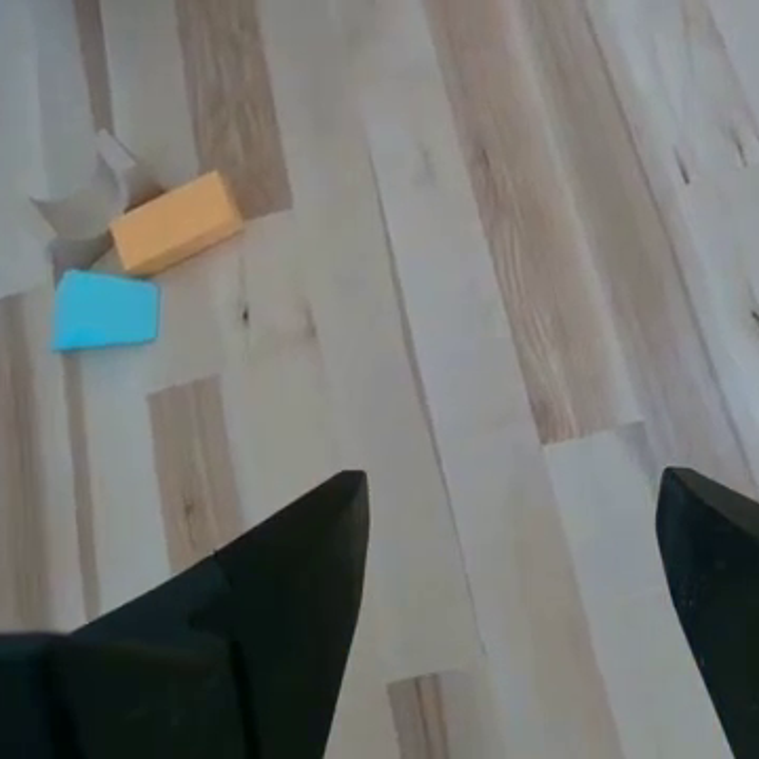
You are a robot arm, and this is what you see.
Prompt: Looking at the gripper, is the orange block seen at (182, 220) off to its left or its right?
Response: left

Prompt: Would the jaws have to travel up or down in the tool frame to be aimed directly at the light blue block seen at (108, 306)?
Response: down

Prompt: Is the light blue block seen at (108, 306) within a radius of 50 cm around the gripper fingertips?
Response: yes

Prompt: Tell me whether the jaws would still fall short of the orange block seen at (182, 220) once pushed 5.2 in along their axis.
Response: yes

